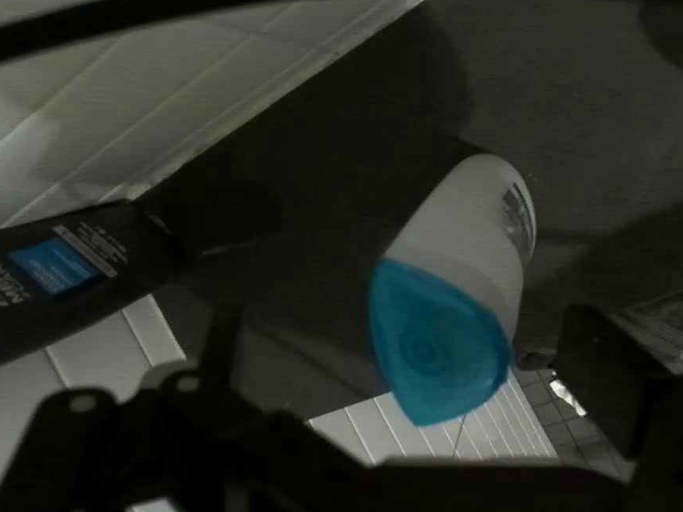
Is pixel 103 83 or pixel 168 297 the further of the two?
pixel 168 297

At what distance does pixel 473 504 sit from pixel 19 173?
275mm

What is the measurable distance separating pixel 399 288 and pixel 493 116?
0.166 metres

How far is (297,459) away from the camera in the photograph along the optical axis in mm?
86

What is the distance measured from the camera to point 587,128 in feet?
1.100

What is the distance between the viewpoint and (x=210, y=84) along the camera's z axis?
303mm

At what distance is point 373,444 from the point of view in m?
0.653

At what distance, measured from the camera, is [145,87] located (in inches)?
10.32

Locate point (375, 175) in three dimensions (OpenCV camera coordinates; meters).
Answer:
(0.022, -0.053, 0.383)

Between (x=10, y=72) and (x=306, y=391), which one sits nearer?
(x=10, y=72)

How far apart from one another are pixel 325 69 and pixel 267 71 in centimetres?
6.1

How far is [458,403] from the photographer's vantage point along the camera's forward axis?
228 millimetres

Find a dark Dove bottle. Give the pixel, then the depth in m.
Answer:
[17,285], 0.310 m

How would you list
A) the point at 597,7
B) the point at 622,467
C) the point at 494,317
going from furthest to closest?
the point at 622,467, the point at 597,7, the point at 494,317

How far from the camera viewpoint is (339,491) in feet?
0.262

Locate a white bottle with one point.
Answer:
(460, 230)

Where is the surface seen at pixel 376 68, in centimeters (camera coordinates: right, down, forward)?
(2.2, -11.9, 36.9)

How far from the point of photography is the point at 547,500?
89 mm

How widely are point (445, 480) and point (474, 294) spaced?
0.462 ft
